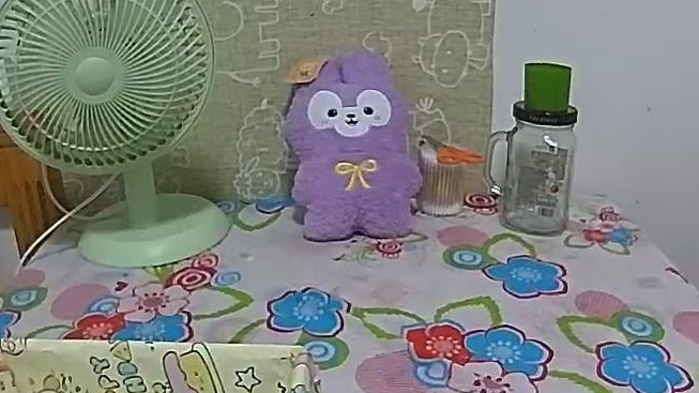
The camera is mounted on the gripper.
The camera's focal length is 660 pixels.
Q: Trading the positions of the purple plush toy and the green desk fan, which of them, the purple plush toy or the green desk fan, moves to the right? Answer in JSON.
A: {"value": "the green desk fan"}
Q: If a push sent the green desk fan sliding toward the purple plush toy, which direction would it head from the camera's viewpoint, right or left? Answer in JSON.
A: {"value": "right"}
